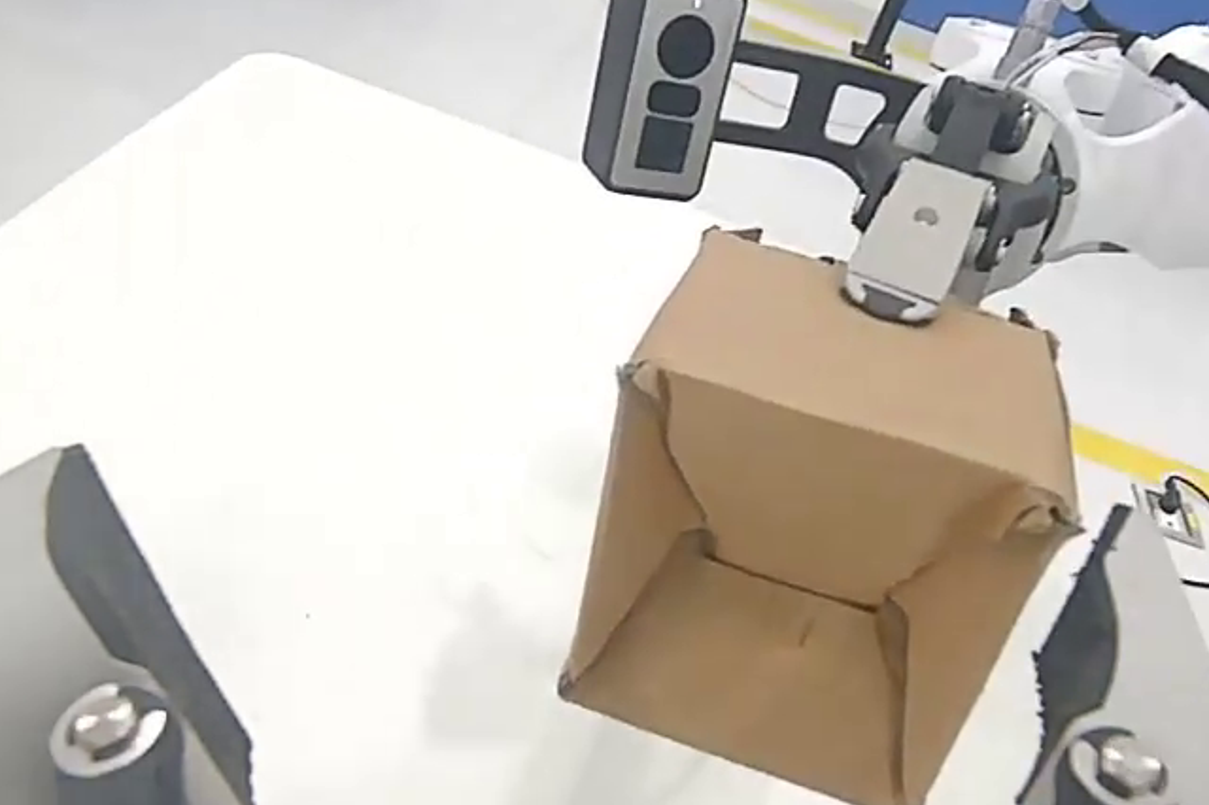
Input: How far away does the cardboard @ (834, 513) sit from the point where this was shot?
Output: ~16.5 centimetres.
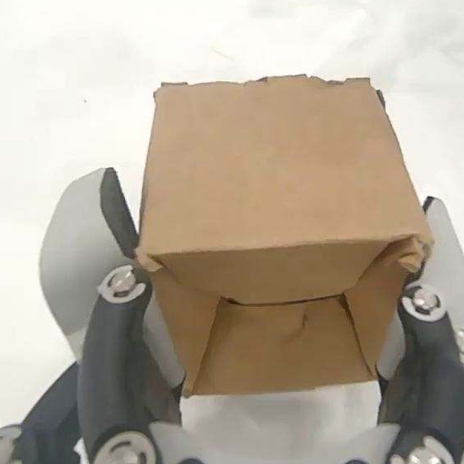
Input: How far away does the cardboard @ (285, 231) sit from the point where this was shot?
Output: ~10.0 centimetres.
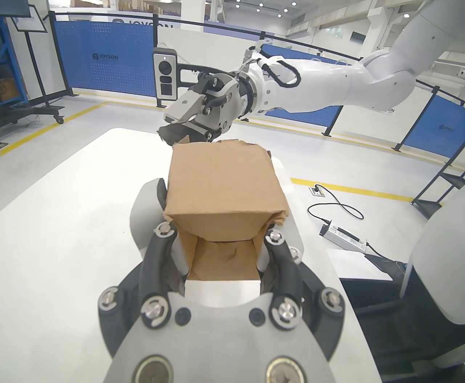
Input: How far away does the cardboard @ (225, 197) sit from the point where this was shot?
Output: ~10.3 centimetres.
